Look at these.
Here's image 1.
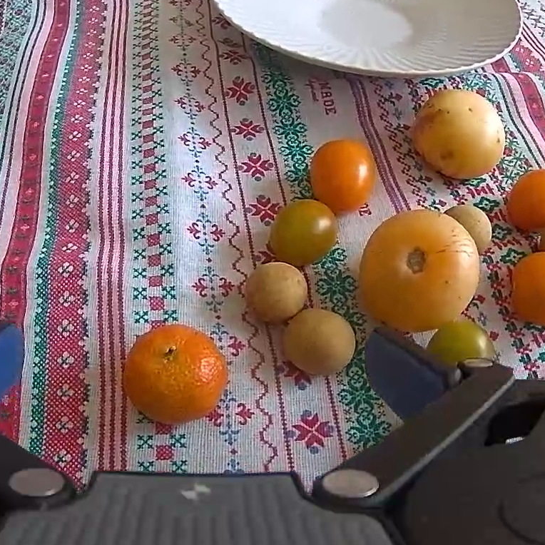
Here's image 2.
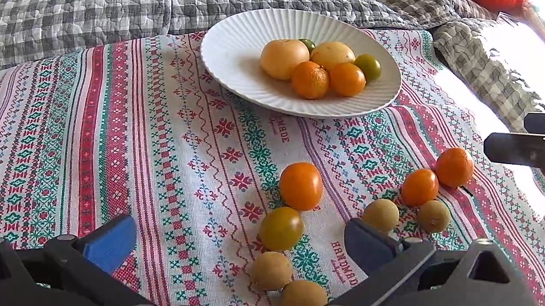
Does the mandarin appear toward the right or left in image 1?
left

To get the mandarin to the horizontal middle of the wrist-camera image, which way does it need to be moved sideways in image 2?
left

